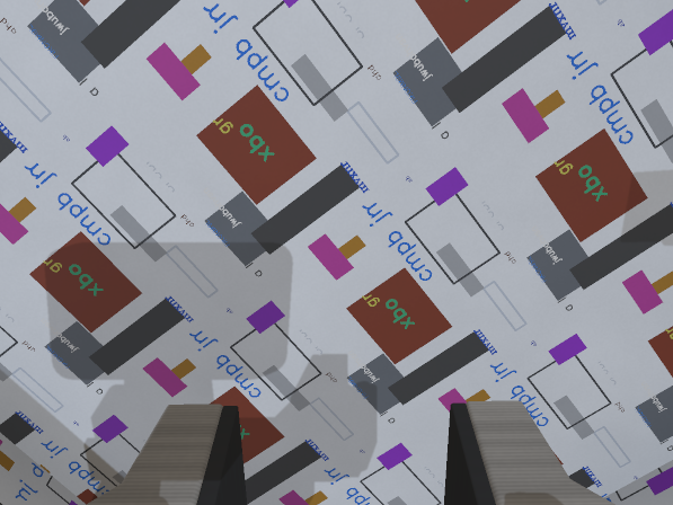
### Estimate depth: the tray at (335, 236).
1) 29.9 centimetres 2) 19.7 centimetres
2

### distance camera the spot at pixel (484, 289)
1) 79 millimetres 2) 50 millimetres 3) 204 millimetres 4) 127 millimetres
3

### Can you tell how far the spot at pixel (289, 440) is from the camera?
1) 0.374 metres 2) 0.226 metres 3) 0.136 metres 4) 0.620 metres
2

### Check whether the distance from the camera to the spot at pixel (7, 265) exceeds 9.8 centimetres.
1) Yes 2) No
1

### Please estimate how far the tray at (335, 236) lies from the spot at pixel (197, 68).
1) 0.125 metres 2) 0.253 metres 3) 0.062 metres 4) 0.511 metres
3

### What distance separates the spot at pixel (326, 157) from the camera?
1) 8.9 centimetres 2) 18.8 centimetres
2

